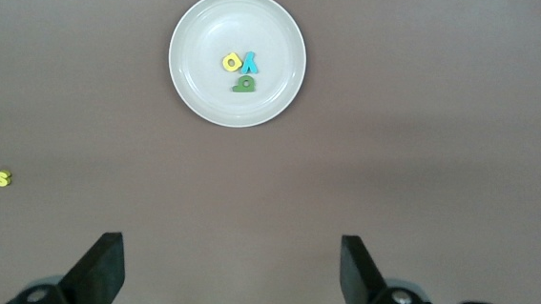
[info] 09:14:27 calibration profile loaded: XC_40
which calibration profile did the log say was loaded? XC_40
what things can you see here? a plate, some small colourful letters, gripper fingers
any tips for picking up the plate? grip it by the rim and keep it level
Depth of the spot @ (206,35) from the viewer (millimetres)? 543 millimeters
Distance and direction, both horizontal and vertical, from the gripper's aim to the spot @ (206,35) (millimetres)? 64 millimeters left, 123 millimeters up
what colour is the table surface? greyish brown
